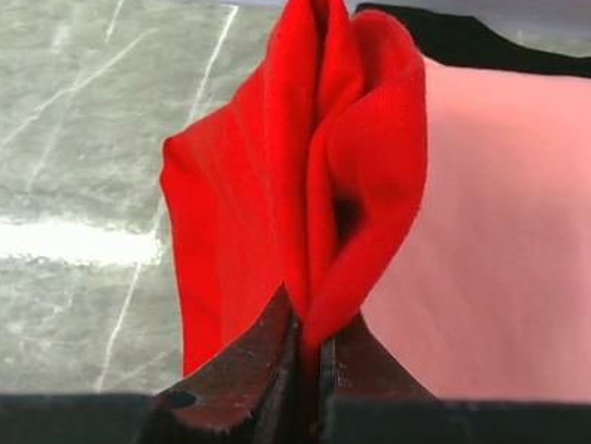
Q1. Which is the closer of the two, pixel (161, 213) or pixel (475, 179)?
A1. Pixel (475, 179).

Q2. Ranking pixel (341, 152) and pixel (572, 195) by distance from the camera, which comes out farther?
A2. Pixel (572, 195).

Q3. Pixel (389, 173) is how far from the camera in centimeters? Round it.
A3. 11 centimeters.

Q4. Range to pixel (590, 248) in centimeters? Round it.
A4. 29 centimeters.

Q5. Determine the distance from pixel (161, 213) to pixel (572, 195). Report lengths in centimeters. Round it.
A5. 23 centimeters.

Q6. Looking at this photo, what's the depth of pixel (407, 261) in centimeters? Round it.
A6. 29 centimeters.

